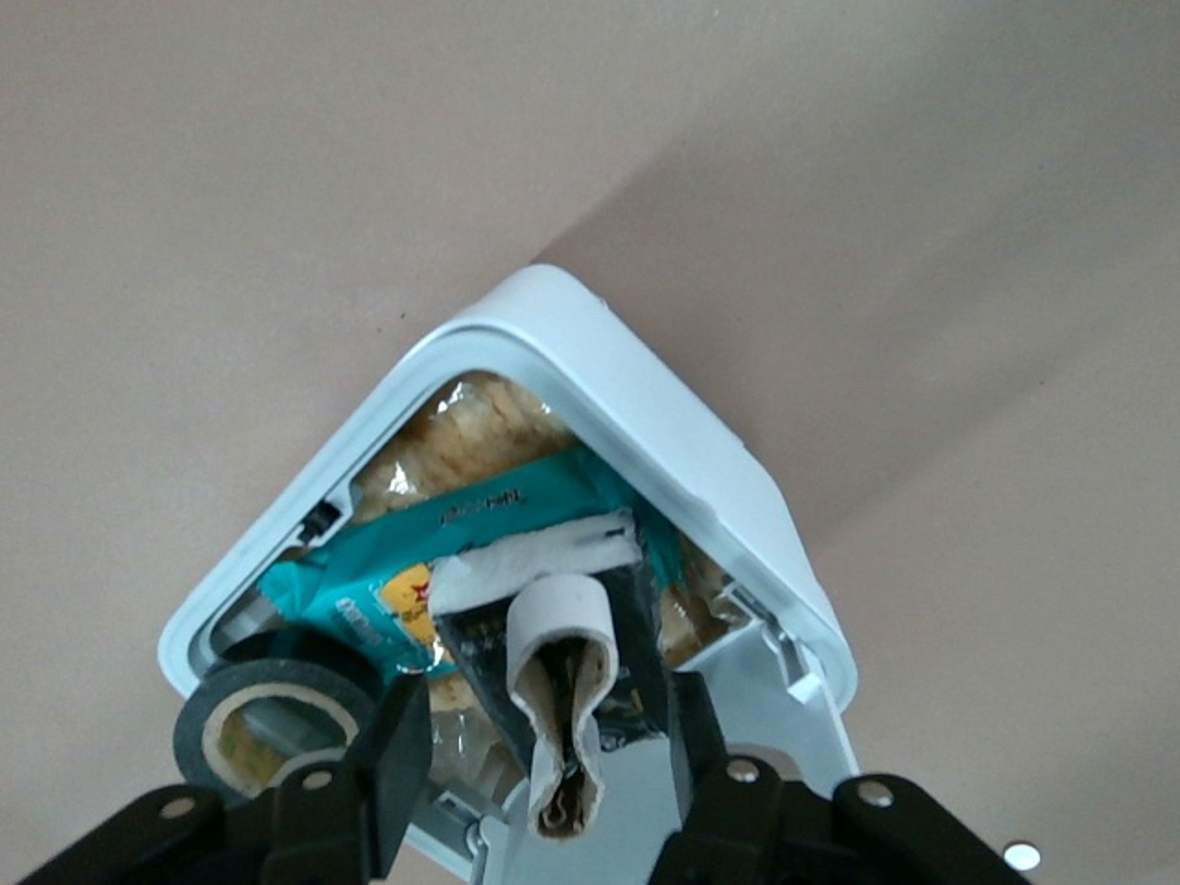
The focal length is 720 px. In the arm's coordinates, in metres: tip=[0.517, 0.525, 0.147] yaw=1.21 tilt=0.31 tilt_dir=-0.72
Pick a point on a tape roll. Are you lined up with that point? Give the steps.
Tape roll: pixel (288, 696)
Spot straight below the gripper: (547, 705)
Error right in the picture ~ -0.078 m
Error up in the picture ~ -0.024 m
Picture right, in the arm's axes = (cos(yaw), sin(yaw)) = (cos(1.21), sin(1.21)) = (0.353, 0.936)
Picture up, in the arm's axes = (-sin(yaw), cos(yaw)) = (-0.936, 0.353)
Move = error right * picture right + error up * picture up = -0.078 * (0.353, 0.936) + (-0.024) * (-0.936, 0.353) = (-0.005, -0.081) m
New position = tip + move = (0.517, 0.525) + (-0.005, -0.081) = (0.512, 0.444) m
Distance to move = sqrt((-0.005)**2 + (-0.081)**2) = 0.081 m
Lined up (within 0.02 m)? 0.081 >= 0.02, so no
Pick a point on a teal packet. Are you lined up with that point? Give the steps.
Teal packet: pixel (358, 589)
Spot straight below the gripper: (547, 705)
Error right in the picture ~ -0.058 m
Error up in the picture ~ 0.005 m
Picture right, in the arm's axes = (cos(yaw), sin(yaw)) = (cos(1.21), sin(1.21)) = (0.353, 0.936)
Picture up, in the arm's axes = (-sin(yaw), cos(yaw)) = (-0.936, 0.353)
Move = error right * picture right + error up * picture up = -0.058 * (0.353, 0.936) + 0.005 * (-0.936, 0.353) = (-0.025, -0.053) m
New position = tip + move = (0.517, 0.525) + (-0.025, -0.053) = (0.492, 0.472) m
Distance to move = sqrt((-0.025)**2 + (-0.053)**2) = 0.059 m
Lined up (within 0.02 m)? 0.059 >= 0.02, so no
